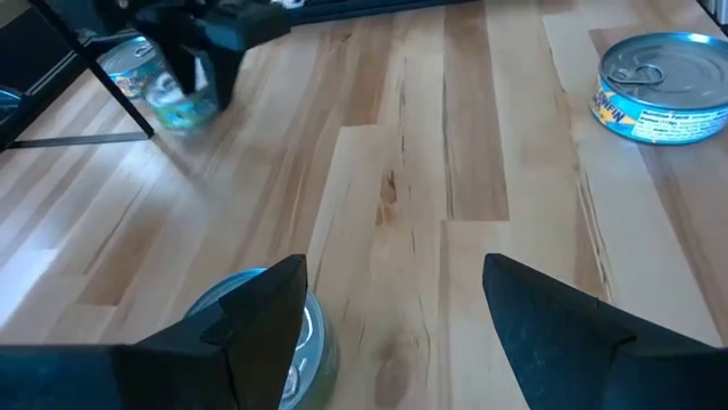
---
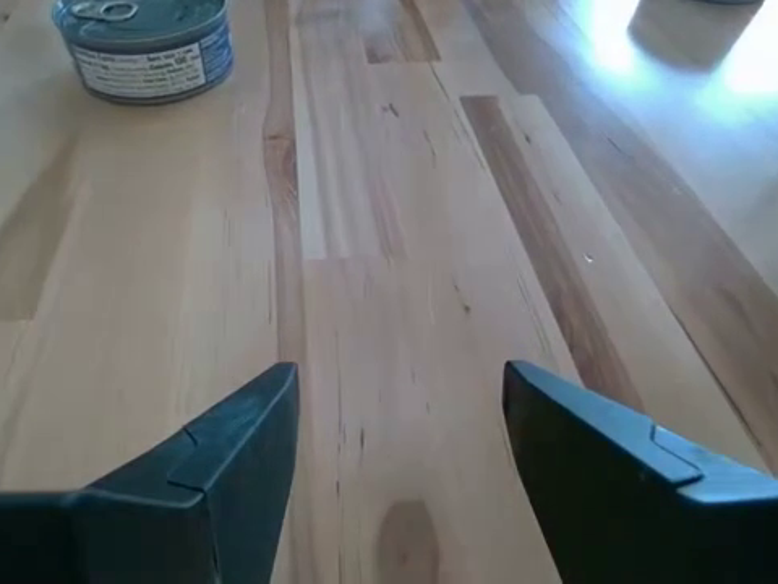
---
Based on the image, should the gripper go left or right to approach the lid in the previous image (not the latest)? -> right
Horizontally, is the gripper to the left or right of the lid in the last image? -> right
